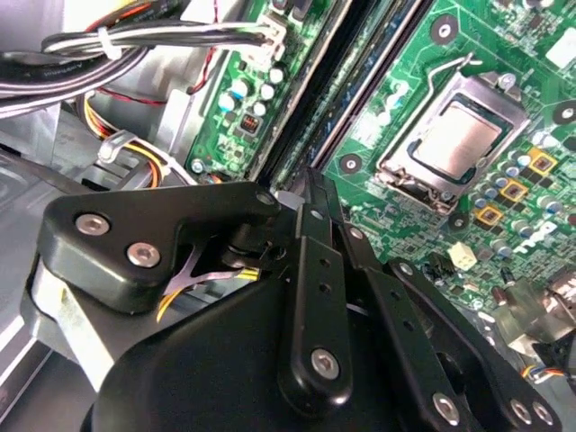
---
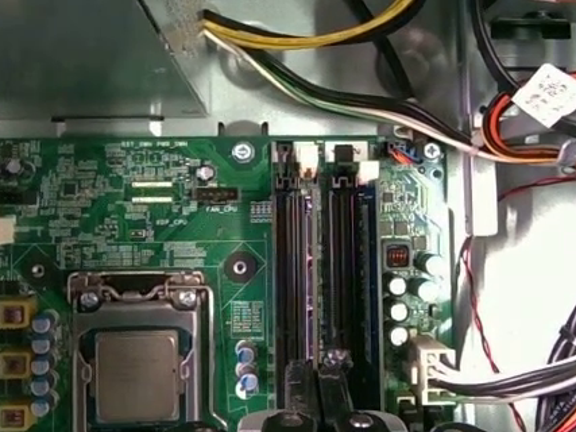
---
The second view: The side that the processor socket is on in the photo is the left.
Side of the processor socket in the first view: right.
